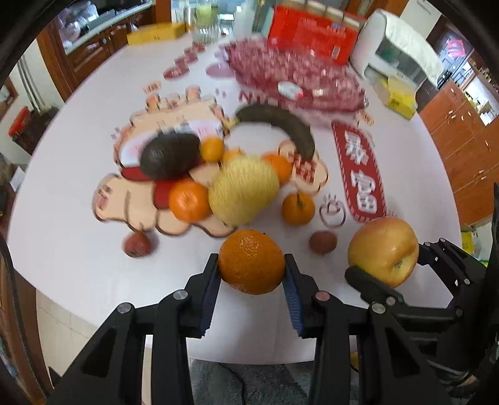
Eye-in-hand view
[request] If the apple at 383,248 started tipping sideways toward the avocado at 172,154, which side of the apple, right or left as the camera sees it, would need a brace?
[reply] left
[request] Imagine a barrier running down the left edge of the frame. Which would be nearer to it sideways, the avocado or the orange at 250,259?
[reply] the avocado
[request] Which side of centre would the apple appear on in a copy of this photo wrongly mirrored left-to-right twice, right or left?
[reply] right
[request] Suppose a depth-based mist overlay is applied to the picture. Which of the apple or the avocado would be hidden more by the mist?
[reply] the avocado
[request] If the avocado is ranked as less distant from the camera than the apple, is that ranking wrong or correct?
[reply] wrong
